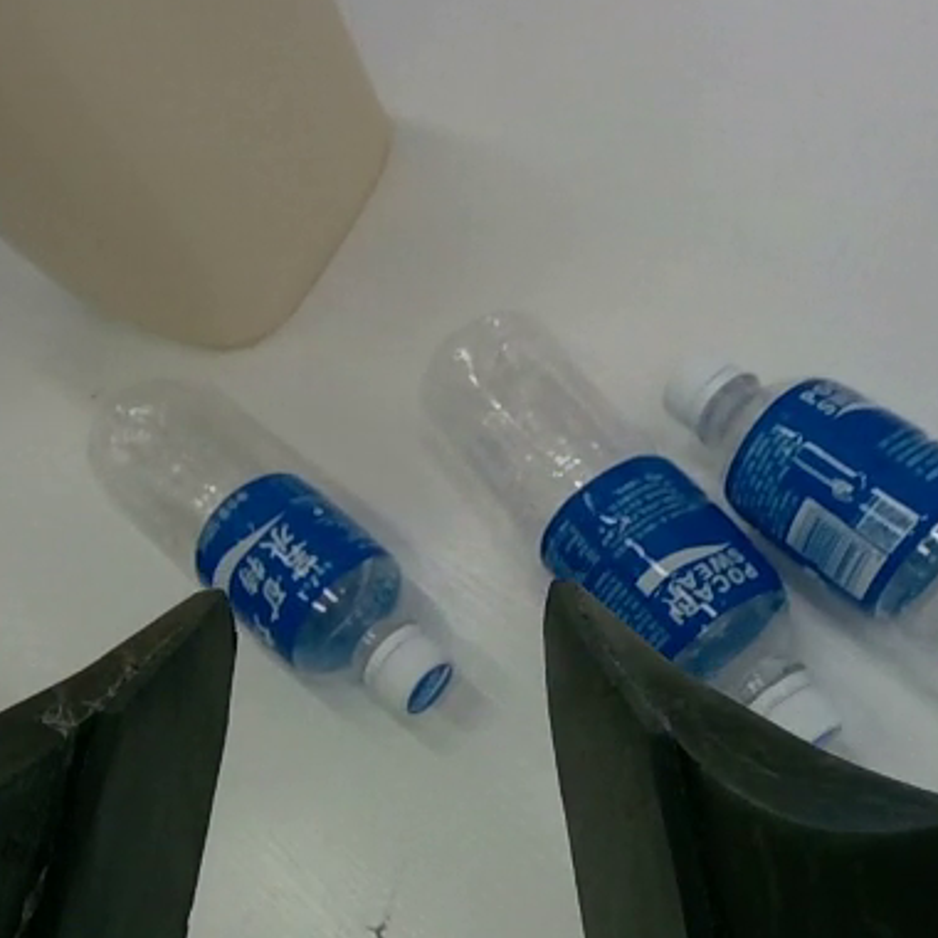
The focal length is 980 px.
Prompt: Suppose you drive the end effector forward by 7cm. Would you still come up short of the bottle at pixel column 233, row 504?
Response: yes

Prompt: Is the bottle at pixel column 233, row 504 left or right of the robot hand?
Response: left

